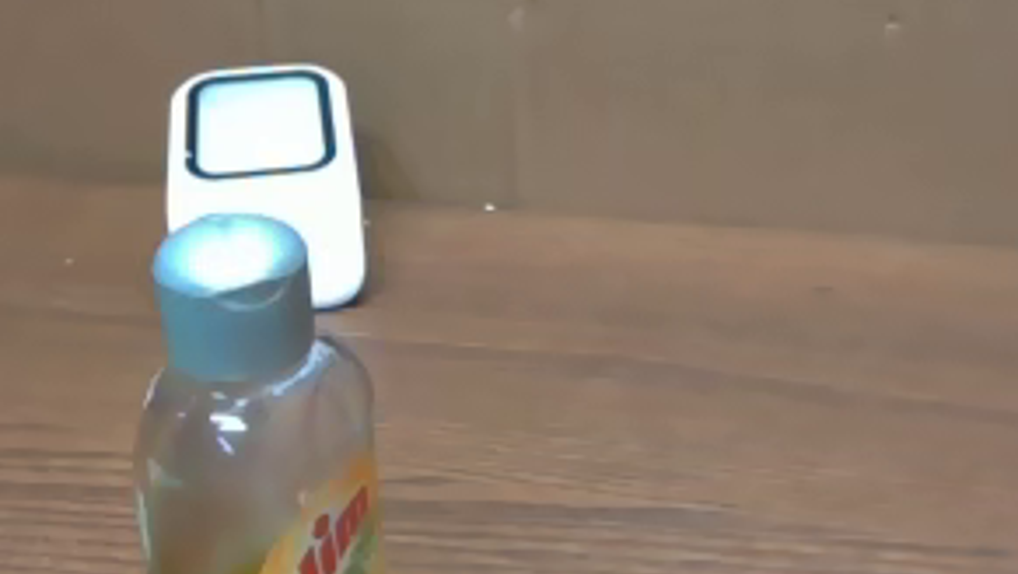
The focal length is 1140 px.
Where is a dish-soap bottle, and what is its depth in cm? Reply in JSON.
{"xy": [260, 491], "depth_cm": 23.3}
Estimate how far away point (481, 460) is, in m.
0.435
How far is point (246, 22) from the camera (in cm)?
65.5
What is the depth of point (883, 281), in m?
0.559
